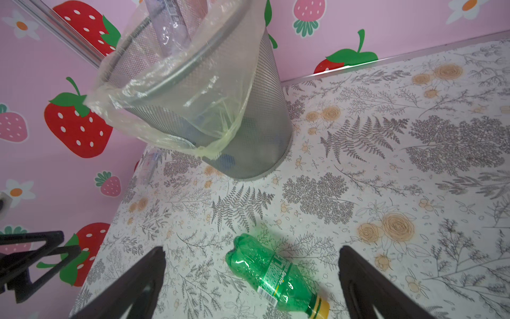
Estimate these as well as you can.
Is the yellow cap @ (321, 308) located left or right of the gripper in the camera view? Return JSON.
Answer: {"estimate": "right"}
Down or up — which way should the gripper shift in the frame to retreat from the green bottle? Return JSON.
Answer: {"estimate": "up"}
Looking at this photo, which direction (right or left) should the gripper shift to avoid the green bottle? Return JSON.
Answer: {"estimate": "left"}
